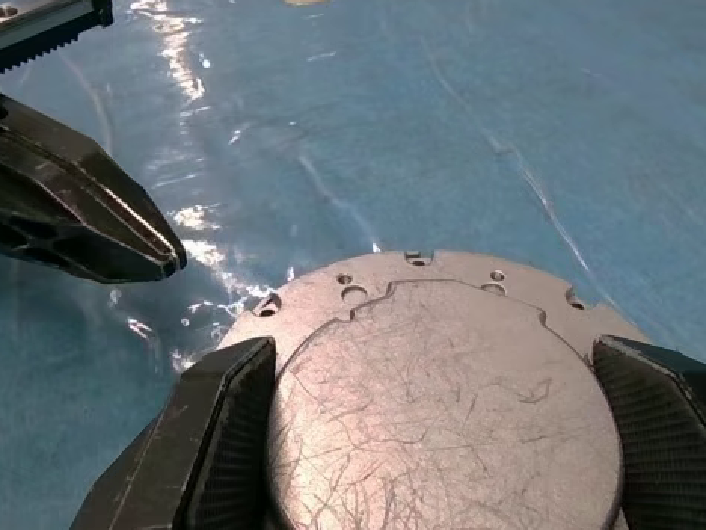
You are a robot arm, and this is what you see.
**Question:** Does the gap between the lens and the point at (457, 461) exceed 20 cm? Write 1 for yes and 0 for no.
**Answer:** 0

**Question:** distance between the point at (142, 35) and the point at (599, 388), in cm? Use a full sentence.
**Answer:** distance from the point at (142, 35) to the point at (599, 388) is roughly 29.8 cm

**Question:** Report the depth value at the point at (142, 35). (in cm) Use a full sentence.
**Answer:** The point at (142, 35) appears at a camera distance of 31.4 cm.

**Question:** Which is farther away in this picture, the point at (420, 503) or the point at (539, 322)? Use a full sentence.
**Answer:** Comparing how far the point at (420, 503) and the point at (539, 322) are from the camera, the farther is the point at (539, 322).

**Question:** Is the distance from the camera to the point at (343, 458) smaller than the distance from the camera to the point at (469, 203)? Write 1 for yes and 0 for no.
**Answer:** 1

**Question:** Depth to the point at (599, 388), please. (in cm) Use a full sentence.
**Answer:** The point at (599, 388) appears at a camera distance of 9.2 cm.

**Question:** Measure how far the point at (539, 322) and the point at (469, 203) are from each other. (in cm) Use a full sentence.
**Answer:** The distance of the point at (539, 322) from the point at (469, 203) is about 10.5 cm.

